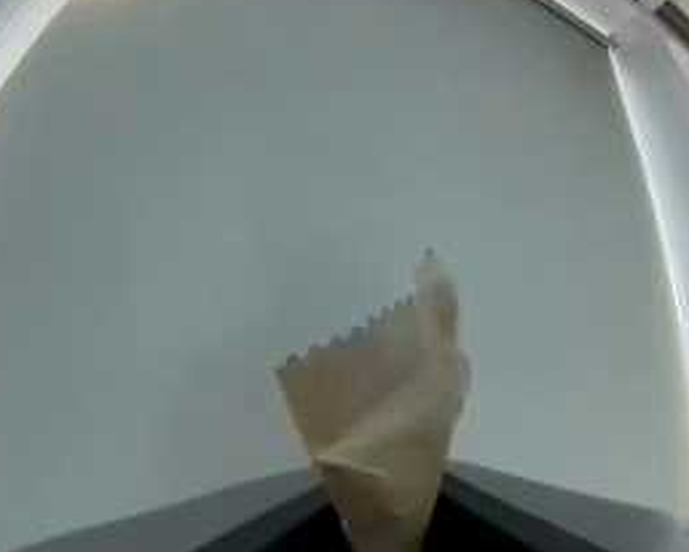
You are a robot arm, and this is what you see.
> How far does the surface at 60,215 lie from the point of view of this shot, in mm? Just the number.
455
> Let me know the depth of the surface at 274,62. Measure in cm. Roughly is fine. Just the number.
67
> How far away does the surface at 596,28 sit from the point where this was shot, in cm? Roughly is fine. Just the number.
129
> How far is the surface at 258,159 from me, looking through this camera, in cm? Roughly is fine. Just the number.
59
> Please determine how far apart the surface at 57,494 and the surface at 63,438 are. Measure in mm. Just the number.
60
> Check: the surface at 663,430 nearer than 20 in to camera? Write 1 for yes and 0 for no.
0
